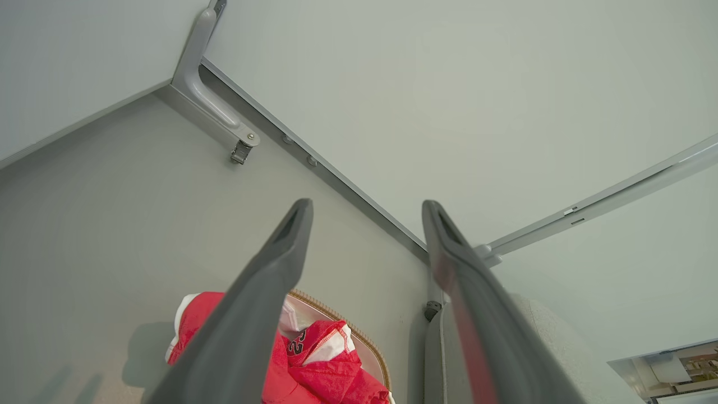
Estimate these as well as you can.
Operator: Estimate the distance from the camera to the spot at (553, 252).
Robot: The spot at (553, 252) sits about 0.848 m away.
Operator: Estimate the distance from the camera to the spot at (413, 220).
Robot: The spot at (413, 220) sits about 0.850 m away.
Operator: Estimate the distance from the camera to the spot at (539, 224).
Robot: The spot at (539, 224) sits about 0.787 m away.
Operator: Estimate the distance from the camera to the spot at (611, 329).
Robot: The spot at (611, 329) sits about 1.035 m away.
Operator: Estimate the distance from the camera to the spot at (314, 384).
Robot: The spot at (314, 384) sits about 0.384 m away.
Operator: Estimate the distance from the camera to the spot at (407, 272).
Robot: The spot at (407, 272) sits about 0.897 m away.
